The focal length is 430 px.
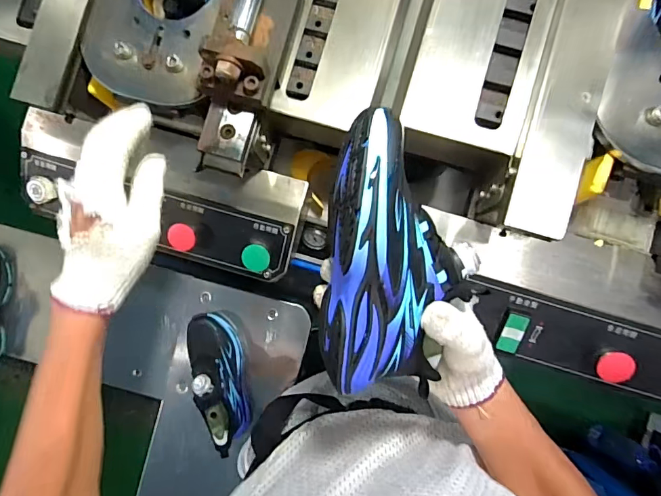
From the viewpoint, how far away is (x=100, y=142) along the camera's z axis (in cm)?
35.8

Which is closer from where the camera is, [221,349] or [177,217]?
[177,217]

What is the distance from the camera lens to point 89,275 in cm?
35.8

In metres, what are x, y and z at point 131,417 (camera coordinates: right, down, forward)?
(-0.374, 0.317, 0.805)

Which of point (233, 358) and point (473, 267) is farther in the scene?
point (233, 358)

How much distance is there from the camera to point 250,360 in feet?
2.66

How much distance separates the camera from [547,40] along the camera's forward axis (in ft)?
1.49

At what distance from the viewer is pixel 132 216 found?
1.203ft

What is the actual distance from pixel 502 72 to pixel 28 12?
57.9 cm

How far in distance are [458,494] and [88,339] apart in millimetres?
322

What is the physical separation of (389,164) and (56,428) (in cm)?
34.8

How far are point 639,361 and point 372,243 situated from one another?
1.477 feet

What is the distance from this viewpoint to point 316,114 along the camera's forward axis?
1.720 ft

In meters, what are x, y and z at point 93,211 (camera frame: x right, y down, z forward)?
(-0.187, -0.029, 0.337)

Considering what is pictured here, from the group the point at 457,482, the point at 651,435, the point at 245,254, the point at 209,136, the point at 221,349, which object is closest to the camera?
the point at 457,482

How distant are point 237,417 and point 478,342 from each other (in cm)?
52.4

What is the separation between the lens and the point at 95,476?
0.40 metres

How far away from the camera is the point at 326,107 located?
1.720ft

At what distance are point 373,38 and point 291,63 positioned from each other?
0.339 ft

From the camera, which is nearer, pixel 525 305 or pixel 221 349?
pixel 525 305

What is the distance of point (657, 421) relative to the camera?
1409 millimetres

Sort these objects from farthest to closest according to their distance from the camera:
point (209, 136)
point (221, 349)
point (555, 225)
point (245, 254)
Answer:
point (221, 349) → point (245, 254) → point (209, 136) → point (555, 225)

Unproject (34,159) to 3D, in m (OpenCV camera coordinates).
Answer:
(-0.437, -0.130, 0.627)
